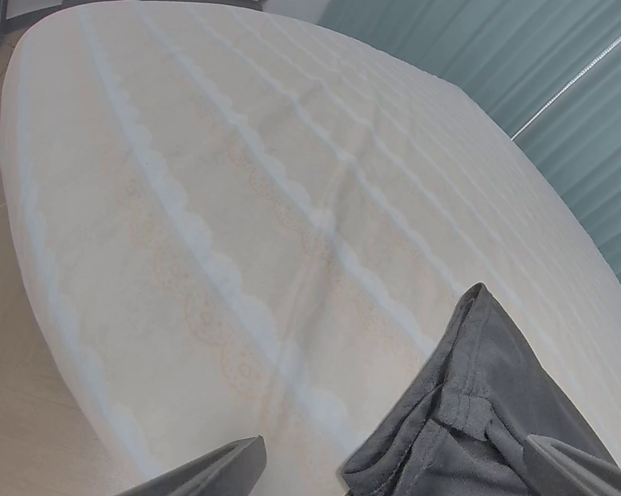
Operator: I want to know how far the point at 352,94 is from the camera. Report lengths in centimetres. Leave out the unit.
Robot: 37.4
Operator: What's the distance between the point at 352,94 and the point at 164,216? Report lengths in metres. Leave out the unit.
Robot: 0.323
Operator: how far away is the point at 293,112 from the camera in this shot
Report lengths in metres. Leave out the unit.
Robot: 0.270
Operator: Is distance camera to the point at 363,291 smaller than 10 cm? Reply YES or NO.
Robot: NO
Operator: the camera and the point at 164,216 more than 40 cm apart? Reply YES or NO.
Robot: NO
